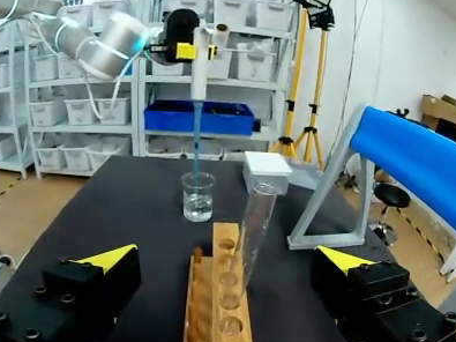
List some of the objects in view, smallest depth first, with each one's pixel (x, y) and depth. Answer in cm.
1. glass beaker: [197, 186]; 48.7 cm
2. white storage bin: [271, 169]; 58.3 cm
3. white storage bin: [82, 14]; 147.2 cm
4. black stool: [390, 195]; 148.5 cm
5. white storage bin: [276, 16]; 158.6 cm
6. white storage bin: [46, 67]; 160.8 cm
7. white storage bin: [253, 65]; 170.6 cm
8. white storage bin: [47, 113]; 170.9 cm
9. blue plastic bin: [170, 116]; 175.5 cm
10. white storage bin: [80, 112]; 178.6 cm
11. white storage bin: [119, 113]; 186.1 cm
12. white storage bin: [157, 147]; 217.4 cm

